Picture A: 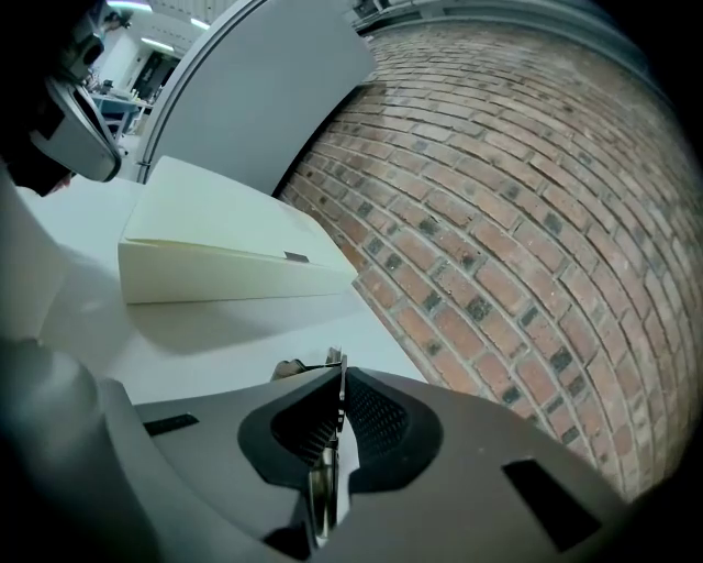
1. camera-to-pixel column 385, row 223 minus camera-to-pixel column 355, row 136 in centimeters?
-9 cm.
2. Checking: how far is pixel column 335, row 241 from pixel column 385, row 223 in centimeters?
16 cm.
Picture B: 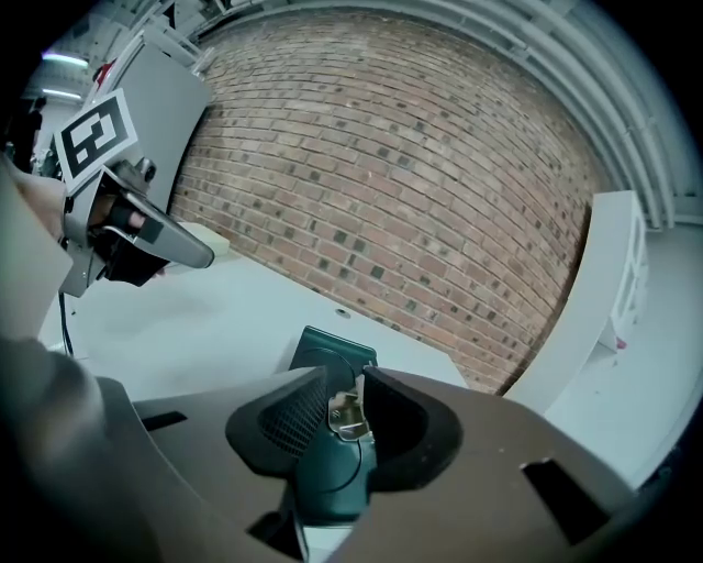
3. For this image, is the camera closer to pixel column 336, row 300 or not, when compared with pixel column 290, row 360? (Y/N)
N.
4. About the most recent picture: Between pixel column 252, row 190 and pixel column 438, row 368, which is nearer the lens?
Pixel column 438, row 368.
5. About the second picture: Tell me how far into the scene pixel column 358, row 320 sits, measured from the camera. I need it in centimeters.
58 cm.
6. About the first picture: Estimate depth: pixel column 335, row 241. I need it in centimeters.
48 cm.
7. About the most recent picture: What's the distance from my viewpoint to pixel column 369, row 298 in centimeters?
64 cm.
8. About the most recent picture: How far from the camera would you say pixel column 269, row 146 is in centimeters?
54 cm.
